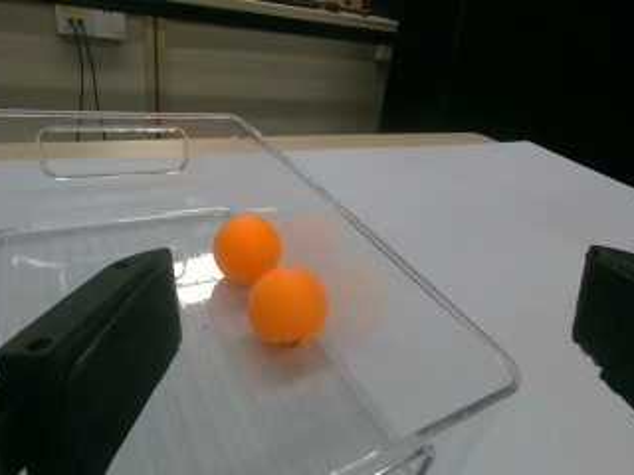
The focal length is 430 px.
* **the small orange ball located at (288, 297) span across (centimeters):** 4
* **the small orange ball located at (288, 297) camera range (centimeters):** 21
